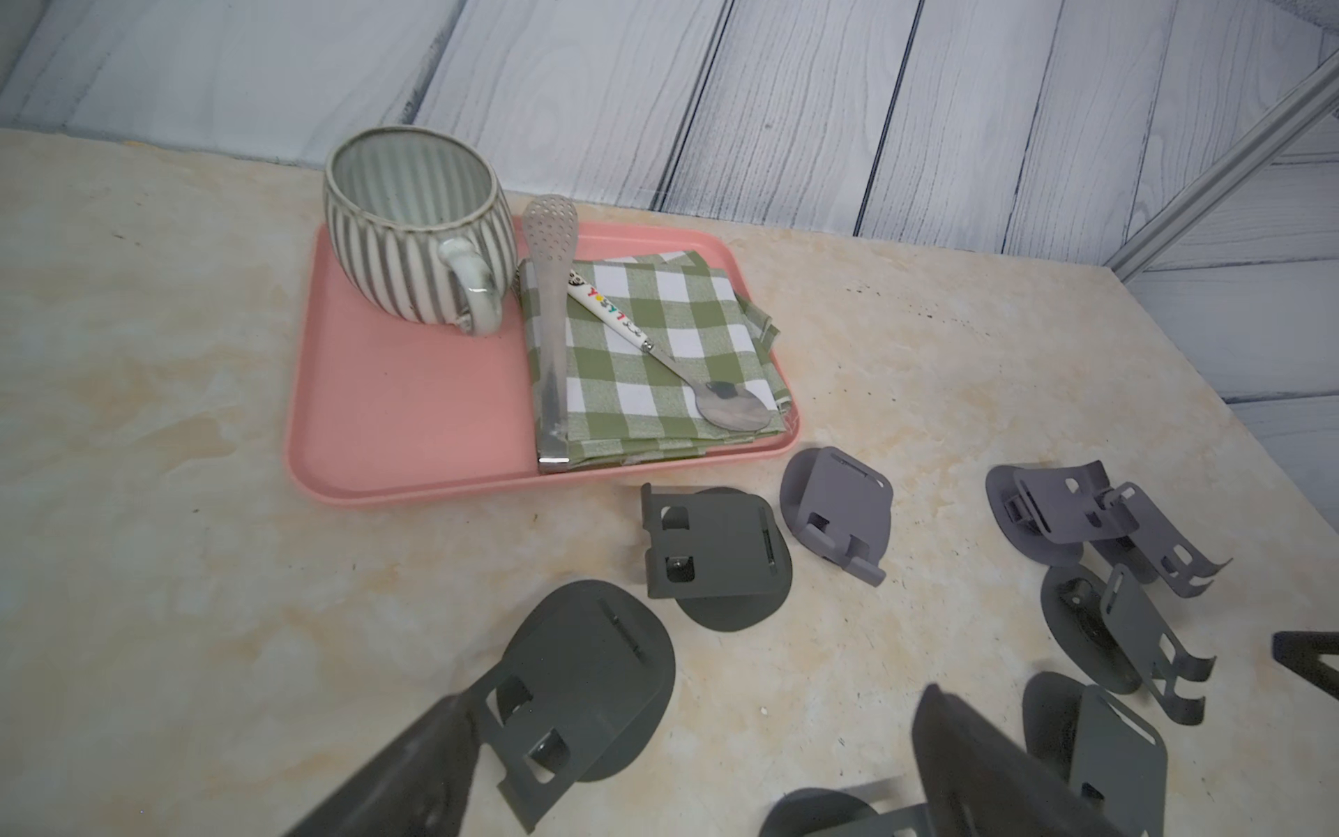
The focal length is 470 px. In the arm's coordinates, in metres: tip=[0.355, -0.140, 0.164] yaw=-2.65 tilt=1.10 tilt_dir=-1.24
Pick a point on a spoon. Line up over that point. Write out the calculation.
Spoon: pixel (732, 408)
Going straight down, the gripper lands at: (598, 752)
Error right in the picture ≈ 0.072 m
Error up in the picture ≈ 0.185 m
Picture right, in the arm's axes = (cos(yaw), sin(yaw)) = (cos(-2.65), sin(-2.65)) = (-0.882, -0.472)
Picture up, in the arm's axes = (-sin(yaw), cos(yaw)) = (0.472, -0.882)
Move = error right · picture right + error up · picture up = 0.072 · (-0.882, -0.472) + 0.185 · (0.472, -0.882) = (0.024, -0.197) m
Goal = tip + move = (0.355, -0.140) + (0.024, -0.197) = (0.379, -0.337) m
Length of the move = √(0.024² + (-0.197)²) = 0.198 m
Lined up before moving (within 0.02 m)? 0.198 ≥ 0.02, so no
